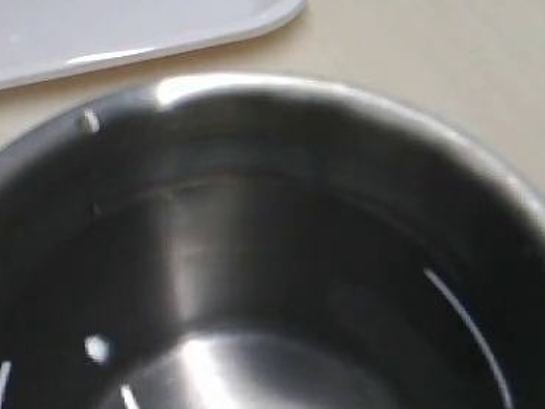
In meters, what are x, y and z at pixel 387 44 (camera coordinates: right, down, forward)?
(0.036, -0.050, 0.231)

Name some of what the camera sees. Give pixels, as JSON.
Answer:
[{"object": "cup", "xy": [242, 330]}]

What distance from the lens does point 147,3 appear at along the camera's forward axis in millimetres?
241

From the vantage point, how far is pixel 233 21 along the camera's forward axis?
0.235m

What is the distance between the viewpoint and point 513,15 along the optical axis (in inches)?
9.64

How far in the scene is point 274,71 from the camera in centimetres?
22.1

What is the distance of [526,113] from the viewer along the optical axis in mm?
211

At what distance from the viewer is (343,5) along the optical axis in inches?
9.68

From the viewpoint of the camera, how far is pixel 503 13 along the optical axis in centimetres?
24.5

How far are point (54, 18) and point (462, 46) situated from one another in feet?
0.432

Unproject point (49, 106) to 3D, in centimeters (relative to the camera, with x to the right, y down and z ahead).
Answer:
(-6.5, -2.9, 20.5)

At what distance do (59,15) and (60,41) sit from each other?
0.60 inches

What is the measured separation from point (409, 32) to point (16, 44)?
0.126m

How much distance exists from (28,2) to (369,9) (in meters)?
0.116

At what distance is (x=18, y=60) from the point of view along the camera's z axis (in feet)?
0.715
